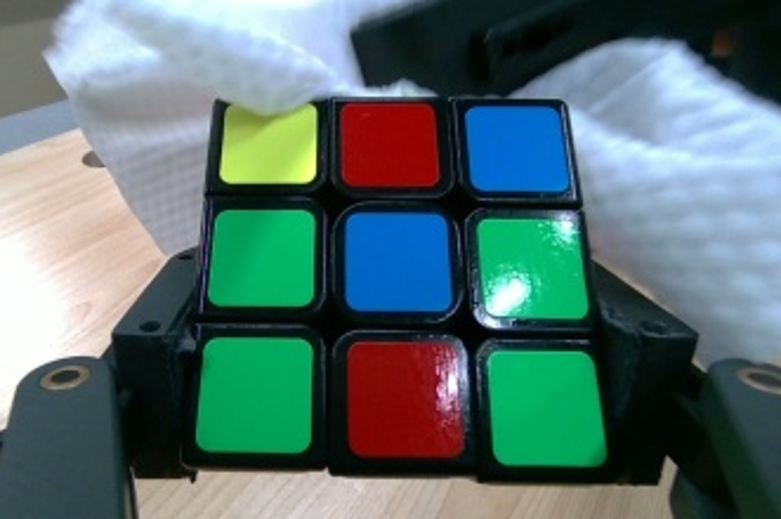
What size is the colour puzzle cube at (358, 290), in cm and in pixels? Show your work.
Actual size ≈ 6.1 cm
Edge pixels: (199, 290), (591, 290)
Size in pixels = 591 − 199 = 392 px
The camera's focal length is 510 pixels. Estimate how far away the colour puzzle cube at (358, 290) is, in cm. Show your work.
Distance from the camera = focal length × actual size ÷ size in pixels = 510 × 6.1 ÷ 392 = 7.9 cm
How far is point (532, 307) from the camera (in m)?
0.078
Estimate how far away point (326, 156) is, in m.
0.085
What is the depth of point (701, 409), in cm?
6.6
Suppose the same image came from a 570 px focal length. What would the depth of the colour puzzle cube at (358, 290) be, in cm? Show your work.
Distance from the camera = focal length × actual size ÷ size in pixels = 570 × 6.1 ÷ 392 = 8.9 cm
